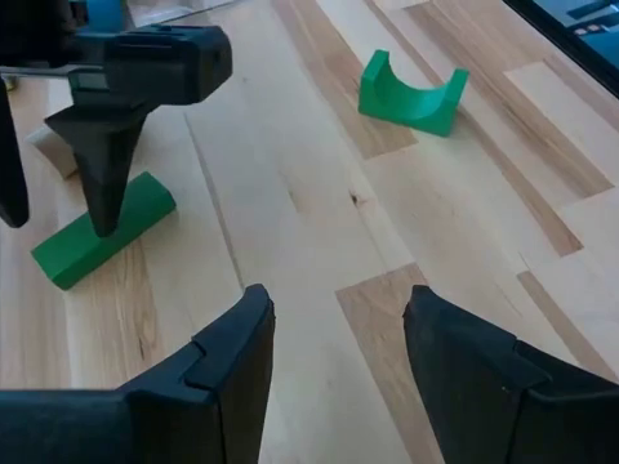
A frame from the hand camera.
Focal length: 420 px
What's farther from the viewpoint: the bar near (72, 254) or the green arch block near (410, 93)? The green arch block.
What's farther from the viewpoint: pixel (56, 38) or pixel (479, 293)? Pixel (479, 293).
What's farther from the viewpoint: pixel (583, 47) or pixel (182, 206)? Pixel (583, 47).
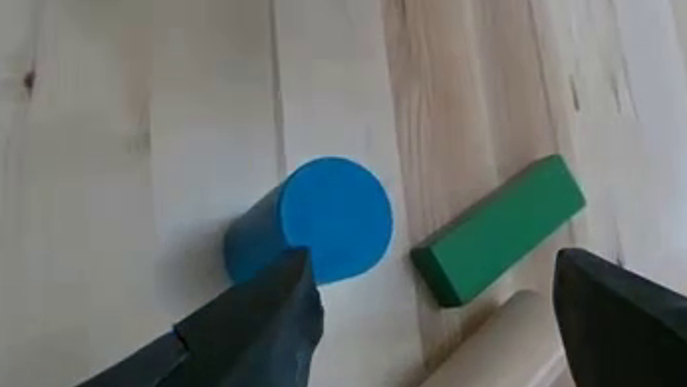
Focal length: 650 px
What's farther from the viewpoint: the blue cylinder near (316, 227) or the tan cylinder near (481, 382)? The tan cylinder.
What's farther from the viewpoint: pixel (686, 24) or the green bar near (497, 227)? Pixel (686, 24).
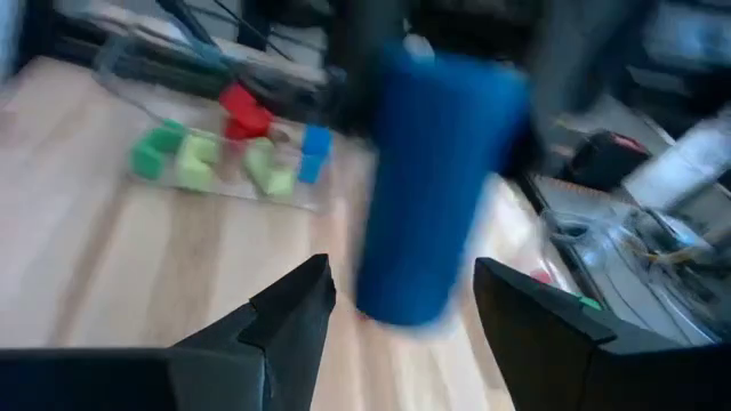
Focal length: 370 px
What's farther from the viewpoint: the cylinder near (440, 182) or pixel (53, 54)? Pixel (53, 54).
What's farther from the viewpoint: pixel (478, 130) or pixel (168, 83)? Pixel (168, 83).
